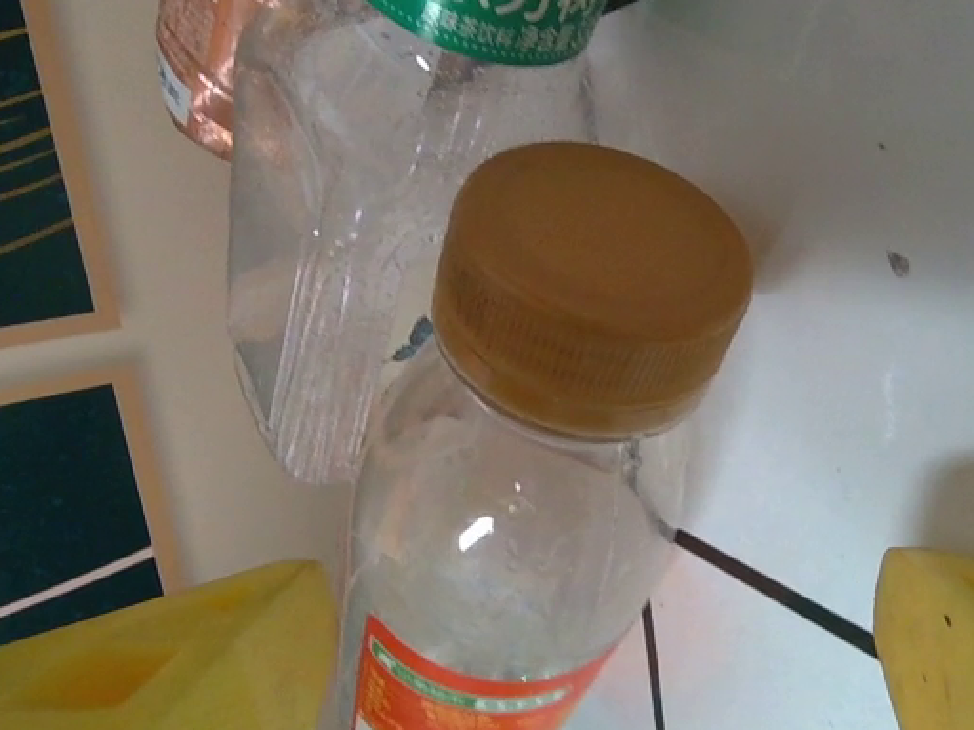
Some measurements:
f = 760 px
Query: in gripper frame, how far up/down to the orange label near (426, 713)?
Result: down 48 millimetres
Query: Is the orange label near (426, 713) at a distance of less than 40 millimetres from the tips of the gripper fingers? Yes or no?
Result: no
